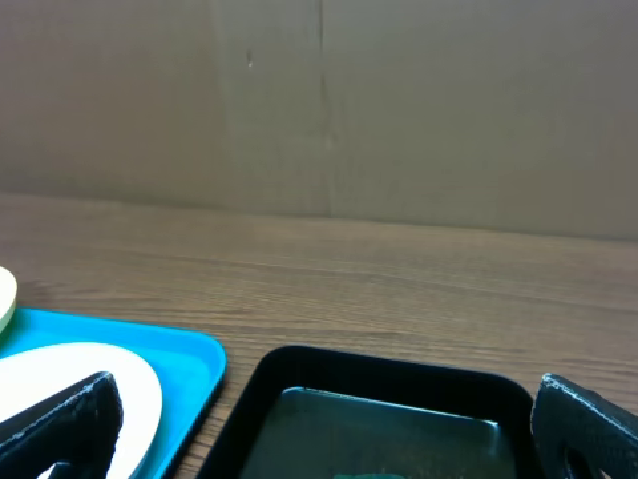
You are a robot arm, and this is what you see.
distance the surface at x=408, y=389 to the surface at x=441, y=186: 0.344 m.
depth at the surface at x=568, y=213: 0.560 m.
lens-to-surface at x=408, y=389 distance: 0.314 m.
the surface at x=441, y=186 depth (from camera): 0.588 m.
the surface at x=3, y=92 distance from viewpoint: 0.748 m.
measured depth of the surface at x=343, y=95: 0.566 m.
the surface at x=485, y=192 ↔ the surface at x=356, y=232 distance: 0.182 m.
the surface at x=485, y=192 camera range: 0.575 m.
